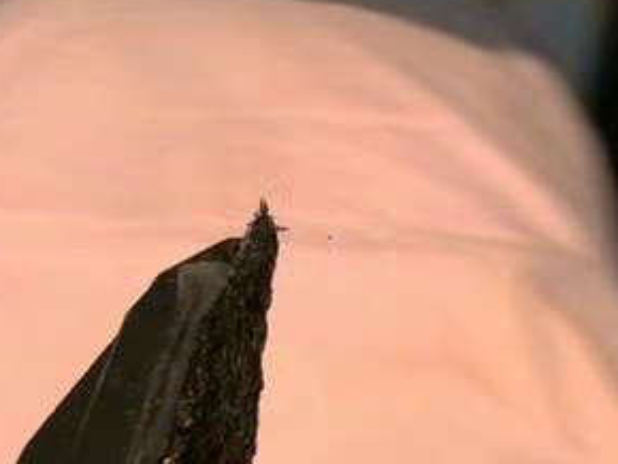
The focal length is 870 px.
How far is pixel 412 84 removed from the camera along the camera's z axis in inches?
14.80

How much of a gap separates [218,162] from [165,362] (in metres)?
0.26

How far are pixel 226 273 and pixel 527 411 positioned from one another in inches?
7.43

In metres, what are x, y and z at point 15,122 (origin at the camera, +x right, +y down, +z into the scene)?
(-0.120, -0.046, 0.366)

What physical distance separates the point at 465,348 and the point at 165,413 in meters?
0.21

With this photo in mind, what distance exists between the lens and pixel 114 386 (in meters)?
0.08

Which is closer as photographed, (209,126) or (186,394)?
(186,394)

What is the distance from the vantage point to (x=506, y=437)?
25.3cm

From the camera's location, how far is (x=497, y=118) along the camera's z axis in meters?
0.38

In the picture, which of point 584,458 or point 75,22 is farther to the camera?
point 75,22

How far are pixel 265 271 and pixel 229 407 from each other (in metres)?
0.02

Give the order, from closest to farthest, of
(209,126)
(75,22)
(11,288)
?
(11,288)
(209,126)
(75,22)

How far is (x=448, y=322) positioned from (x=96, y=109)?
0.581 ft

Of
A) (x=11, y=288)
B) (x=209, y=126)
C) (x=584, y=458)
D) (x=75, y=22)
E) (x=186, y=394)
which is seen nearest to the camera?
(x=186, y=394)

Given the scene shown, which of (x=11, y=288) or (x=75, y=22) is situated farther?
(x=75, y=22)

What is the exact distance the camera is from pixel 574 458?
25.1cm

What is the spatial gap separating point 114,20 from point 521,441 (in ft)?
0.96

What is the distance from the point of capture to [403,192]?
1.064 feet

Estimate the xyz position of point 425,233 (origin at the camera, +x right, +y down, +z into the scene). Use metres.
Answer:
(0.042, 0.000, 0.308)

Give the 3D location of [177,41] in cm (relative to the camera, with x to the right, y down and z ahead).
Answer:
(-6.1, -9.0, 40.6)

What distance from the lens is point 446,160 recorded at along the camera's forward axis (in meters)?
0.34

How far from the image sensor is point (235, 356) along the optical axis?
9.4 cm

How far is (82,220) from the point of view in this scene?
311 mm
